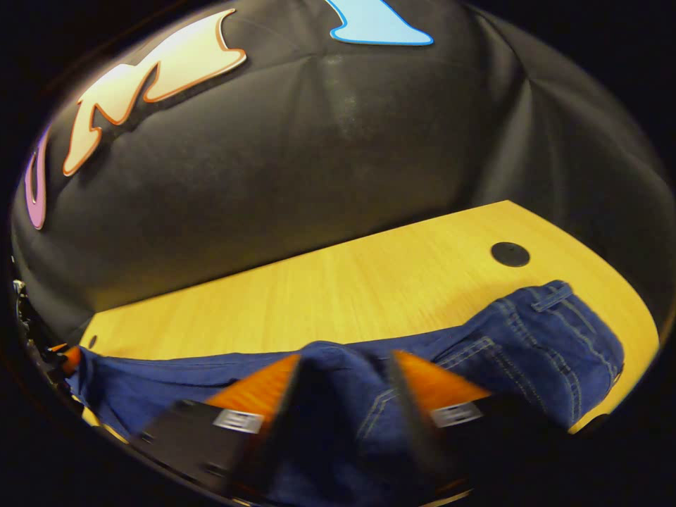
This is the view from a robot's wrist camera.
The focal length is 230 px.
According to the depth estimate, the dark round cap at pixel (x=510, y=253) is 10 inches from the camera.
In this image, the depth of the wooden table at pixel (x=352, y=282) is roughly 11 inches.
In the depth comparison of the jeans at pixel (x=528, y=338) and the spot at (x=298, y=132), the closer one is the jeans at pixel (x=528, y=338).
